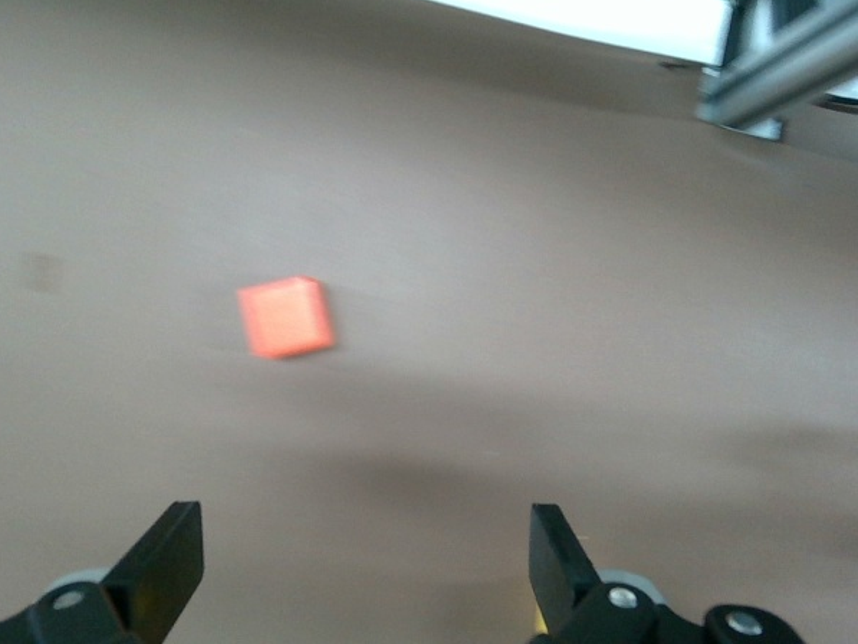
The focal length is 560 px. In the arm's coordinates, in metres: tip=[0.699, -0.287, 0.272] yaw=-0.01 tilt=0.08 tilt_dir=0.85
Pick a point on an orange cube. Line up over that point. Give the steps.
Orange cube: pixel (283, 318)
Spot straight below the gripper: (373, 372)
Gap right in the image ~ -0.062 m
Gap up in the image ~ 0.047 m
Image right, in the arm's axes = (cos(yaw), sin(yaw)) = (cos(-0.01), sin(-0.01)) = (1.000, -0.010)
Image up, in the arm's axes = (-sin(yaw), cos(yaw)) = (0.010, 1.000)
Move = gap right * image right + gap up * image up = -0.062 * (1.000, -0.010) + 0.047 * (0.010, 1.000) = (-0.062, 0.048) m
Target = tip + move = (0.699, -0.287) + (-0.062, 0.048) = (0.637, -0.239) m
Distance to move = sqrt((-0.062)**2 + 0.048**2) = 0.078 m
Already lined up (within 0.02 m)? 0.078 >= 0.02, so no
